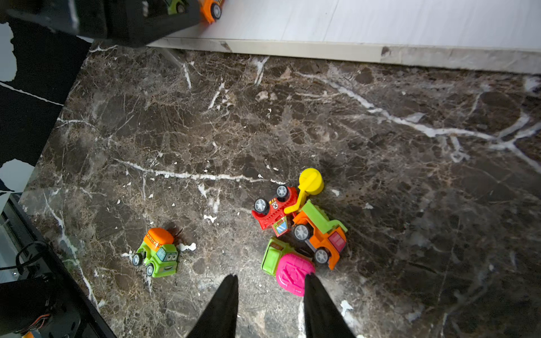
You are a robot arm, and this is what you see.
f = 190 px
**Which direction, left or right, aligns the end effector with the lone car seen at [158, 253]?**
Left

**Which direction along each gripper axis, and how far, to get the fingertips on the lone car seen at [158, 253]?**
Left by 4.8 inches, down by 3.2 inches, forward by 3.5 inches

